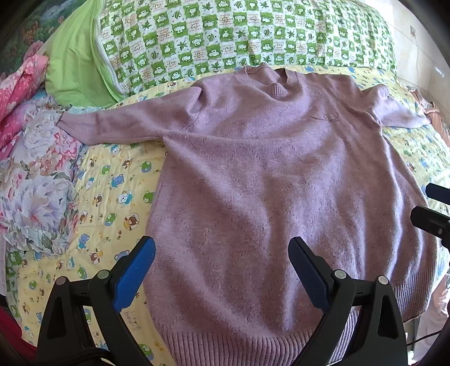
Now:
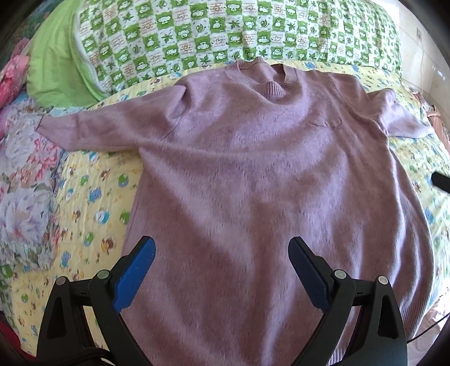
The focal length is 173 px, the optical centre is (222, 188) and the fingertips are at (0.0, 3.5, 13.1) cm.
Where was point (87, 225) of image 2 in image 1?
[109, 208]
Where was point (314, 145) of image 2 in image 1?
[314, 134]
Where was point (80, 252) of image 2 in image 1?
[100, 232]
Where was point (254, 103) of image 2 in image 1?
[261, 101]
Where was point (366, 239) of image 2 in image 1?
[367, 209]
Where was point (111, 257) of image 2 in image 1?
[133, 233]
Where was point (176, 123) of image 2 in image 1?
[195, 117]
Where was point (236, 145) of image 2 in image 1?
[248, 135]
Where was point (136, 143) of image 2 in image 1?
[160, 133]
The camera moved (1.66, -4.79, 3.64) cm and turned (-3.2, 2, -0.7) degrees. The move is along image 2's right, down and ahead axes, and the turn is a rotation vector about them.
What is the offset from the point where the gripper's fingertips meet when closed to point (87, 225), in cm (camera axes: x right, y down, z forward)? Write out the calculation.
In image 1: (109, 208)
Lens distortion: too large to triangulate
Depth ≈ 22.2 cm
Right of the camera ≈ -22.9 cm
Down from the camera ≈ 6.3 cm
From the fingertips = (right, down, depth) - fingertips = (-22.9, 6.3, 22.2) - (0.0, 3.5, 13.1) = (-22.9, 2.8, 9.1) cm
Is that point where the fingertips would close? no
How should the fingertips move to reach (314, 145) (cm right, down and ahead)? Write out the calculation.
In image 1: (314, 134)
Lens distortion: too large to triangulate
Depth ≈ 24.9 cm
Right of the camera ≈ 15.1 cm
Down from the camera ≈ -7.1 cm
From the fingertips = (right, down, depth) - fingertips = (15.1, -7.1, 24.9) - (0.0, 3.5, 13.1) = (15.1, -10.6, 11.8) cm
Is that point where the fingertips would close? no
